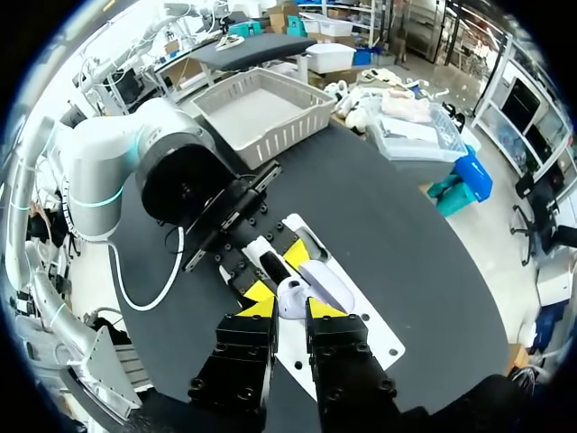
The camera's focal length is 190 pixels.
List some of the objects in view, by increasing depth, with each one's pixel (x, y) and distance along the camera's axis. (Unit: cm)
1. clear plastic bin: [429, 150], 43.3 cm
2. gray plastic basket: [259, 113], 45.1 cm
3. cardboard box: [349, 76], 115.6 cm

